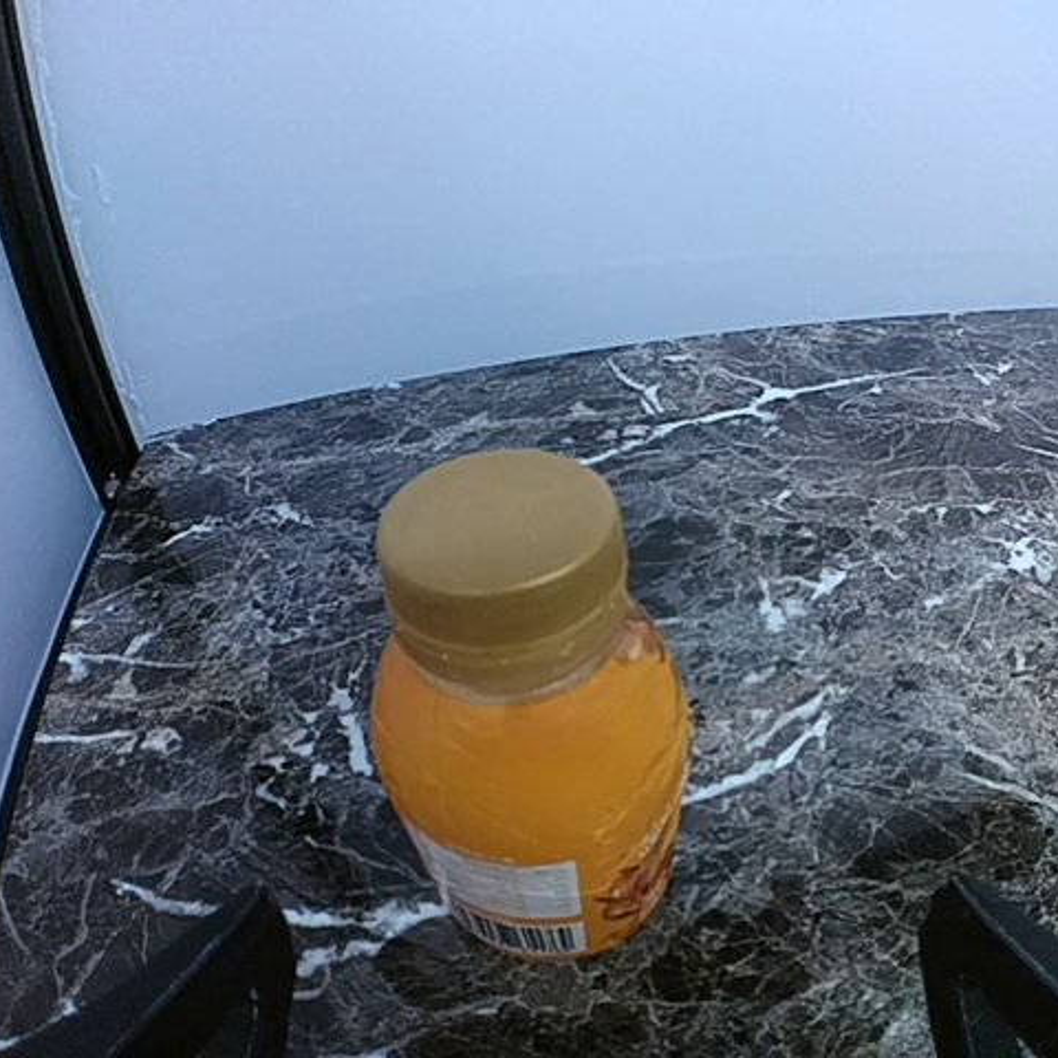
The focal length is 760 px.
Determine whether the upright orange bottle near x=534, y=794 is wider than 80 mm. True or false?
False

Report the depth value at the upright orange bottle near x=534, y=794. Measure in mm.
122 mm

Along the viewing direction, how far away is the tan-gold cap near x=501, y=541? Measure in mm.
114 mm

